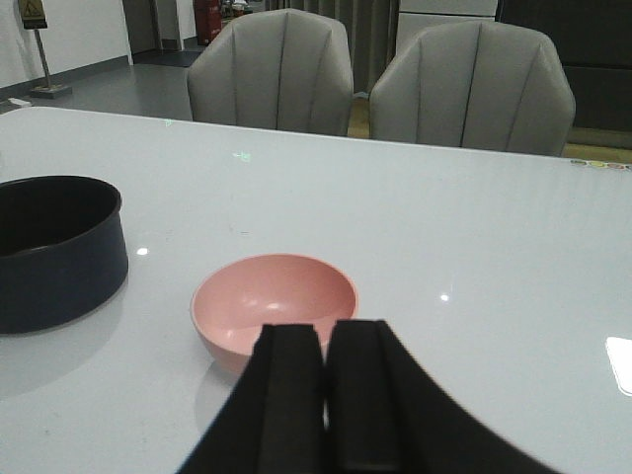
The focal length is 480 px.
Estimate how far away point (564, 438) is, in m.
0.34
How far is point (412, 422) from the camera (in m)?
0.08
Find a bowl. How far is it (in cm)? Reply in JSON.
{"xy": [273, 288], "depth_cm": 44.6}
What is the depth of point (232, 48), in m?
1.32
